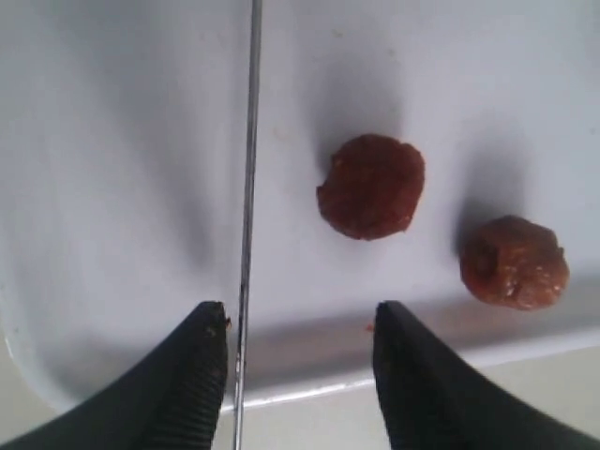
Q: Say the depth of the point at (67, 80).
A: The point at (67, 80) sits 11.9 centimeters from the camera.
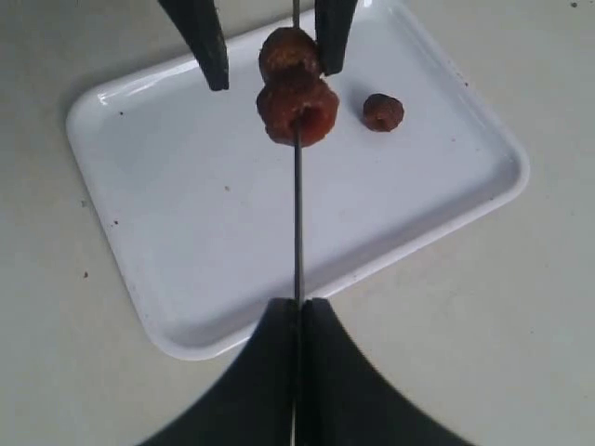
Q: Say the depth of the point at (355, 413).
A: The point at (355, 413) sits 6.9 centimeters from the camera.
